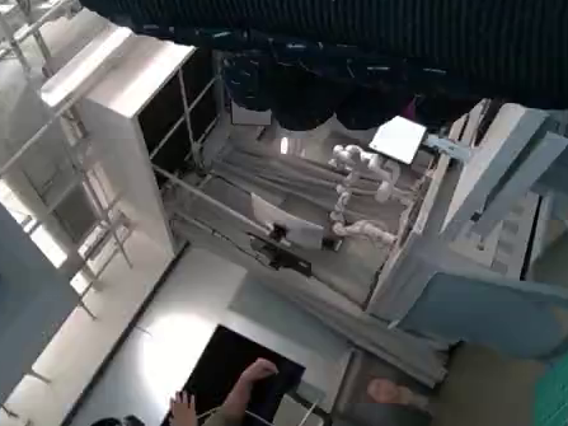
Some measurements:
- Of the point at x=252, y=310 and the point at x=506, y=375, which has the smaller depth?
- The point at x=506, y=375.
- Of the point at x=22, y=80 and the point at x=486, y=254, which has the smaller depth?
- The point at x=22, y=80.
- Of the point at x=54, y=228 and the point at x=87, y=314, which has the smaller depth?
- The point at x=54, y=228.
